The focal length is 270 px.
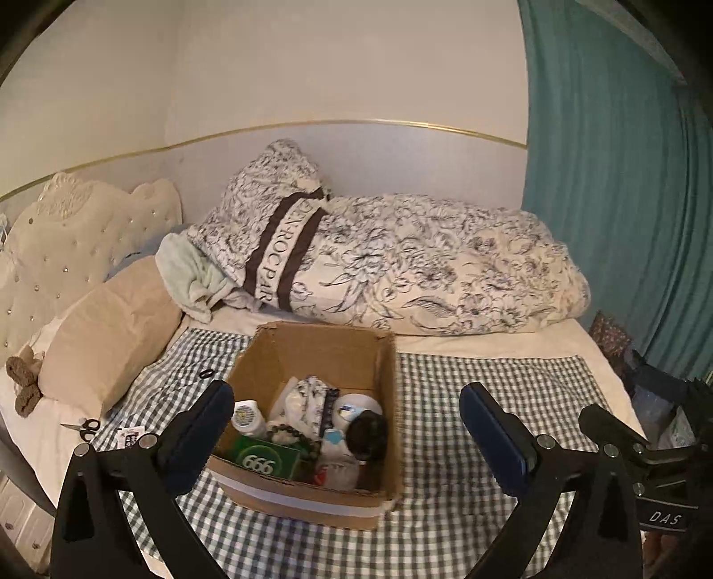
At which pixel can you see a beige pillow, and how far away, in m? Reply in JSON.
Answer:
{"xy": [112, 330], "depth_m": 0.470}

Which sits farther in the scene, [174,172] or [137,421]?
[174,172]

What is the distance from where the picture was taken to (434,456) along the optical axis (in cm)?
38.4

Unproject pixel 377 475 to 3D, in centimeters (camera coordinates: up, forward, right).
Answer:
(-24.6, 34.4, 4.5)

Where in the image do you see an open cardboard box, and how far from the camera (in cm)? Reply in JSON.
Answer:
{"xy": [357, 352], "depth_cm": 46.3}

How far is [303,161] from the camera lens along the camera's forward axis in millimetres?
941

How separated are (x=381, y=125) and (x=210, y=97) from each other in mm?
999

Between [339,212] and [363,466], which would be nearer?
[363,466]

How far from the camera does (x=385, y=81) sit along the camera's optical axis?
37.12 inches

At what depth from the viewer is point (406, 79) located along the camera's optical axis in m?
0.918

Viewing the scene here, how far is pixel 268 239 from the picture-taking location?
635 mm

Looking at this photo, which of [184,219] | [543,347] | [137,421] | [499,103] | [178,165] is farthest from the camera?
[184,219]

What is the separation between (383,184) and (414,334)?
847 millimetres

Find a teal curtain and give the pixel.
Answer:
(624,178)

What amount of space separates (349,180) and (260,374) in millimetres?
1076

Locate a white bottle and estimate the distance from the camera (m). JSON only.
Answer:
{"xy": [247, 417], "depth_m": 0.329}

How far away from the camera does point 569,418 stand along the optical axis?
39.0 centimetres

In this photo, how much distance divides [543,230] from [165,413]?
4.103 ft

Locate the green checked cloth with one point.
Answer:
[468, 379]

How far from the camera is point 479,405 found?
91 millimetres

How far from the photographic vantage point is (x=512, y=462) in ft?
0.207

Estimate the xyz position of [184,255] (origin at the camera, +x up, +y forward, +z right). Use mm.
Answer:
(148, 700, -476)

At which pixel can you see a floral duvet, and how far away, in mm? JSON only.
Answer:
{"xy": [424, 267], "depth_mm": 648}
